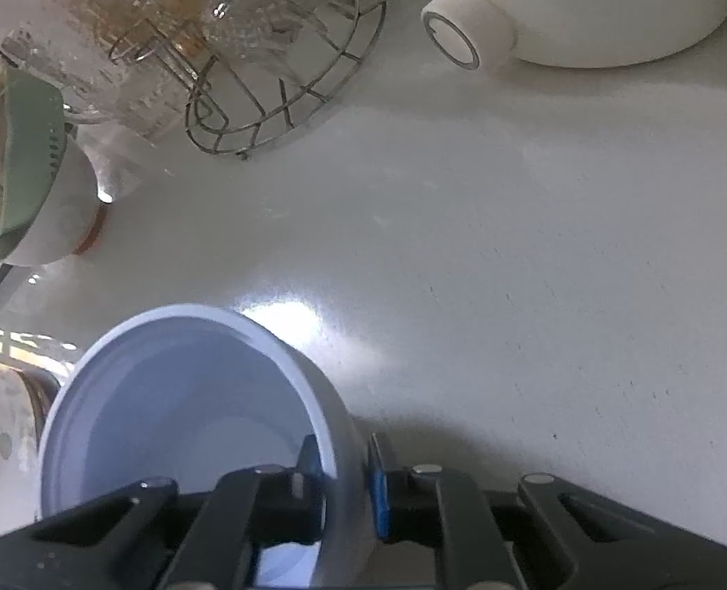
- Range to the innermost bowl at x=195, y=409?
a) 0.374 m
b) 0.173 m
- b
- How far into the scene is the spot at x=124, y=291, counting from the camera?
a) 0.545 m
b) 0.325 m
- b
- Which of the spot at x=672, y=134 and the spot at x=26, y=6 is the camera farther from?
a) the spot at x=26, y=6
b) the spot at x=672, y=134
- a
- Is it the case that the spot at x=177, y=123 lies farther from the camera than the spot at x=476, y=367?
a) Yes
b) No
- a
